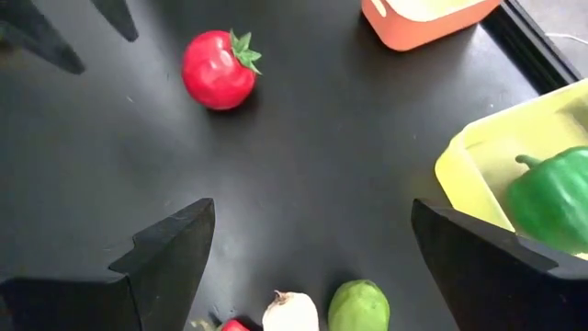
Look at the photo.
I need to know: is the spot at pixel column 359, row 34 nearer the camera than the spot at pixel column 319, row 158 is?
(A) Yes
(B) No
(B)
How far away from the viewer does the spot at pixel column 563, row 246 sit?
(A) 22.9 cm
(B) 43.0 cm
(A)
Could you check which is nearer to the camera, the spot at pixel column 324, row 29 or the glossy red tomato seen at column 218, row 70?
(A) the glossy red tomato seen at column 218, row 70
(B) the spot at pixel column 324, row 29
(A)
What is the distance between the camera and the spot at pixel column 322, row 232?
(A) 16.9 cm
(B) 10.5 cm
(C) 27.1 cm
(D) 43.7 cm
(C)
